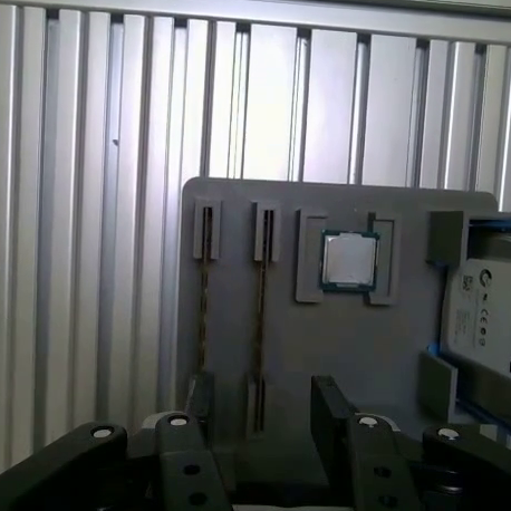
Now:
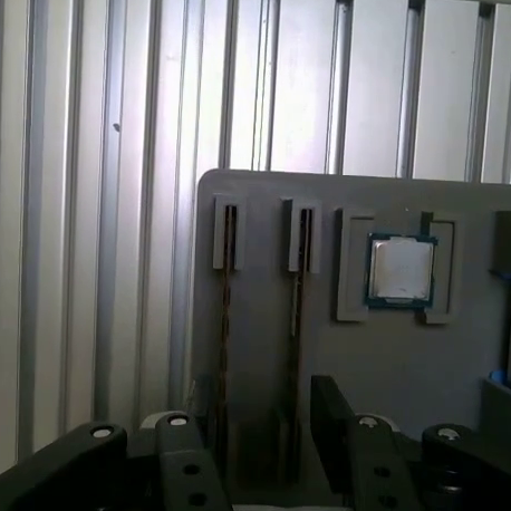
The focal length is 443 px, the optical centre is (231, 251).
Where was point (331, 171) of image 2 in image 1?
[293, 178]
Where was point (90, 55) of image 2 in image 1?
[94, 83]
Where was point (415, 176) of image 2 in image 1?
[363, 182]
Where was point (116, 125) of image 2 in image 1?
[115, 141]
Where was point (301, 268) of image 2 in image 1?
[264, 258]
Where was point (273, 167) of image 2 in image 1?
[245, 174]
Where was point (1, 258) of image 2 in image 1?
[21, 250]
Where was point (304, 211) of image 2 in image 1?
[266, 212]
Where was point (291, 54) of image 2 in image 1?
[260, 81]
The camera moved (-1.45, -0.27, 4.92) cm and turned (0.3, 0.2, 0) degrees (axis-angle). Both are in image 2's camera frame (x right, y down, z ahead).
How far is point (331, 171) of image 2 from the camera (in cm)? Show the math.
Same point in image 1: (293, 178)
Lens distortion: small
Without the rotation = (293, 178) rotated by (-0.3, -0.2, 0) degrees = (291, 180)
Parallax in x = 291 - 331 = -40 px
Pixels from centre = 291 - 231 = 60 px
Depth = (focal length * move right - pixels from centre * move ahead) / parallax = (443 * (-1.45) - 60 * 4.92) / (-40) = (-642.35 - 295.2) / (-40) = -937.55 / (-40) = 23.4 cm
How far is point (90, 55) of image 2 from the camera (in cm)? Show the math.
Same point in image 1: (94, 83)
Lens distortion: small
Without the rotation = (94, 83) rotated by (-0.3, -0.2, 0) degrees = (93, 85)
Parallax in y = 85 - 55 = 30 px
Pixels from centre = 85 - 251 = -166 px
Depth = (focal length * move down - pixels from centre * move ahead) / parallax = (443 * (-0.27) - (-166) * 4.92) / 30 = (-119.61 - (-816.72)) / 30 = 697.11 / 30 = 23.2 cm
